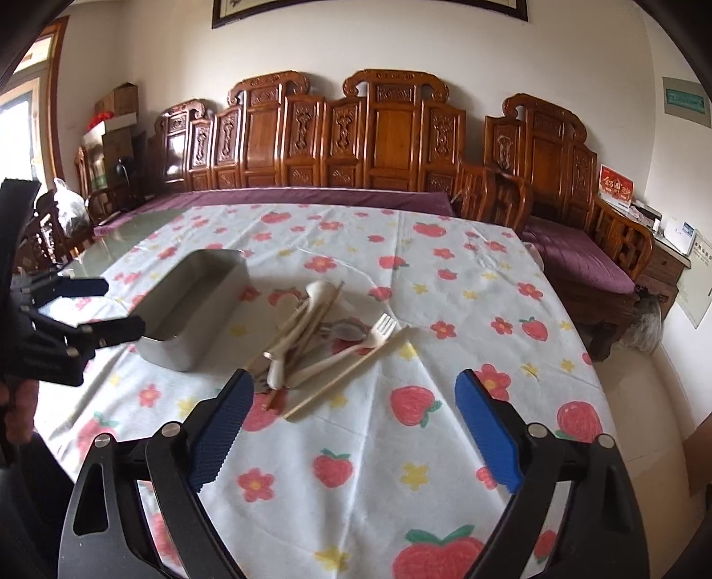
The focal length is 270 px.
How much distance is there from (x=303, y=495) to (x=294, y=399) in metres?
0.103

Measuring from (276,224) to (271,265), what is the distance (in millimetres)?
200

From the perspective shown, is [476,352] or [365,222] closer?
[476,352]

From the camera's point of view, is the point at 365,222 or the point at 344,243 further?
the point at 365,222

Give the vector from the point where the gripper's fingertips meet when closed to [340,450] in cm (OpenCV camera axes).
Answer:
(-1.4, 10.2, 9.6)

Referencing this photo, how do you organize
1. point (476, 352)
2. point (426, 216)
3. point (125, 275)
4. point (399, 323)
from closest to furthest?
point (476, 352)
point (399, 323)
point (125, 275)
point (426, 216)

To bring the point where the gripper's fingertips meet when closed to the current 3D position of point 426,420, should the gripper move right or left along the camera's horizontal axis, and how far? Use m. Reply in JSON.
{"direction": "right", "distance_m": 0.071}

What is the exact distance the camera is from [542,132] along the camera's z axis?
0.946 metres

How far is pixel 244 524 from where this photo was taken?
15.9cm

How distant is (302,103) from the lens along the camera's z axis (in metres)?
1.149

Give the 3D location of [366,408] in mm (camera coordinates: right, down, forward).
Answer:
(12, 109, 263)

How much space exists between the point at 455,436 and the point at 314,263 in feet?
1.191

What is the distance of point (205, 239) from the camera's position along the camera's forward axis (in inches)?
22.73

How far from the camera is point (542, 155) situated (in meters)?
1.002

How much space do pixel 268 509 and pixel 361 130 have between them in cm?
142.2

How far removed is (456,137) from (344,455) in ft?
4.481

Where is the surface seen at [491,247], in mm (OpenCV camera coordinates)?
(311, -120, 558)

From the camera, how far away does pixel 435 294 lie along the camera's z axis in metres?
0.415

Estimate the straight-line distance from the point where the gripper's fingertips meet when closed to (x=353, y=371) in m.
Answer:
0.177

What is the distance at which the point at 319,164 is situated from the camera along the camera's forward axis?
1.272 metres

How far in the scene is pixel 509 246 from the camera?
1.862 ft

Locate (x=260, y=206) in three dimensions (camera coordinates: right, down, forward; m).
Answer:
(-0.276, -0.277, 0.742)

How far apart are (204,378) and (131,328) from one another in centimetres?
16.4

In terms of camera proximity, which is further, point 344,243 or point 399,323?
point 344,243

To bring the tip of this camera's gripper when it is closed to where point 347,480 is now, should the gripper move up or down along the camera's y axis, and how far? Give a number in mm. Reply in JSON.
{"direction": "down", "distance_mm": 120}

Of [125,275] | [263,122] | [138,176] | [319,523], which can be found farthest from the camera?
[138,176]

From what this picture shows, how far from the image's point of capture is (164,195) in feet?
4.754
